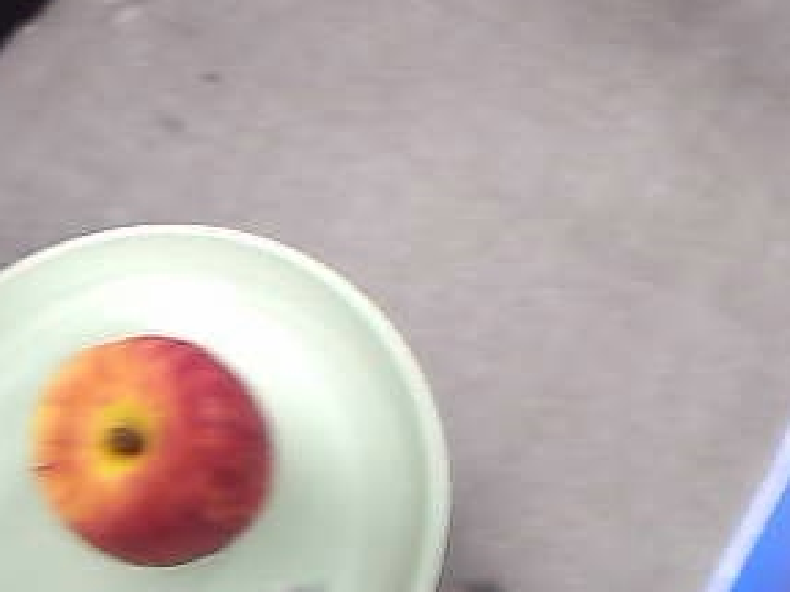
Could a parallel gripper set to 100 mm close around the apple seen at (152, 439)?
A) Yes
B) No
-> A
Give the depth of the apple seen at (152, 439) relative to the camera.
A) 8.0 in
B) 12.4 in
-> B
